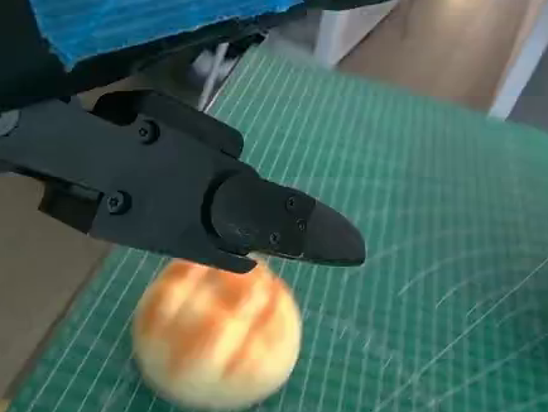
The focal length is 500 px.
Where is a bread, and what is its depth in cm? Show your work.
Location: (215, 331)
Edges: (132, 335), (299, 338)
Size in pixels = √((299 - 132)² + (338 - 335)²) = 167 px
Real size ≈ 7.4 cm
Depth = focal length · real size / size in pixels = 500 · 7.4 / 167 = 22.2 cm
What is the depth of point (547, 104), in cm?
131.1
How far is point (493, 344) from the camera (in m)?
0.290
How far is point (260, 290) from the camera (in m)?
0.228
